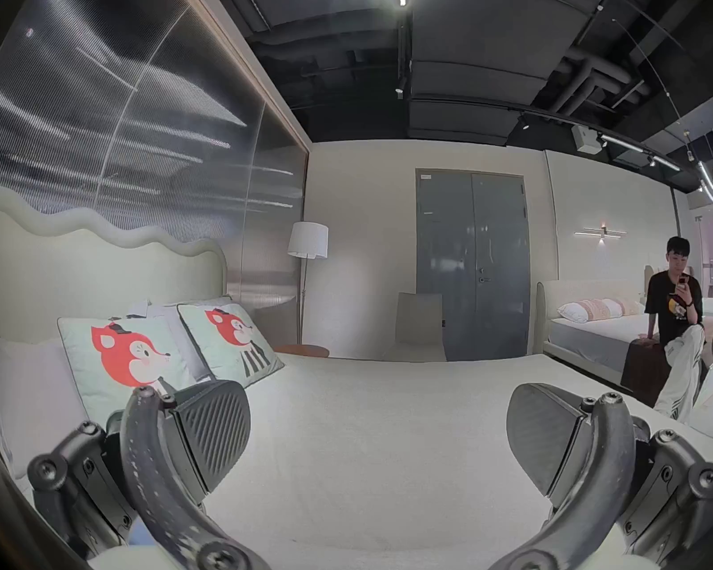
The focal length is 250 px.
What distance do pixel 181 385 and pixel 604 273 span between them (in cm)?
429.2

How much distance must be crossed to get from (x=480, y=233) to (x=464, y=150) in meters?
1.106

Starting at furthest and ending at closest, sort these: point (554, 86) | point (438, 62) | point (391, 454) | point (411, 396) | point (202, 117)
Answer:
point (554, 86) → point (438, 62) → point (202, 117) → point (411, 396) → point (391, 454)

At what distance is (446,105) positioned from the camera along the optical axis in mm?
2058

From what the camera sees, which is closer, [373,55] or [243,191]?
[243,191]

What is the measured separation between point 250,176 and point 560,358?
135.60 inches

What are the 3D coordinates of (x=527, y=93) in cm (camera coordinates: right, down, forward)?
(162.4, -184.4, 157.0)

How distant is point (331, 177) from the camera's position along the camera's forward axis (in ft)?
9.724

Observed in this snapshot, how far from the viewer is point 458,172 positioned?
270.6 cm

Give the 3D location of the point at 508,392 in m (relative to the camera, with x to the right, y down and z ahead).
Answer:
(0.571, 0.432, 0.804)

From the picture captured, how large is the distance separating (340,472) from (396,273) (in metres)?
2.473

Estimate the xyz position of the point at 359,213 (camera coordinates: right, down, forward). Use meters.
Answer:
(0.027, -0.837, 2.902)

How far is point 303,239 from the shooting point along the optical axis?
216.4cm

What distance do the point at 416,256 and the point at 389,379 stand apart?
1970 millimetres

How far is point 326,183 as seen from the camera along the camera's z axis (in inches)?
117.07

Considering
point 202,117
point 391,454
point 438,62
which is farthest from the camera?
point 438,62

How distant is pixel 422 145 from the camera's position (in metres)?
2.771

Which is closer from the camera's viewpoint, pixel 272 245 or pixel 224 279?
pixel 224 279

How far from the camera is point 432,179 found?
9.061ft

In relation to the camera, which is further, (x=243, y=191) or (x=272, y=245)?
(x=272, y=245)

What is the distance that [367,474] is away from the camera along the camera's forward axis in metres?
0.469

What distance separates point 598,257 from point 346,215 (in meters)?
3.492

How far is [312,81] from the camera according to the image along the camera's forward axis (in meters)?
2.757
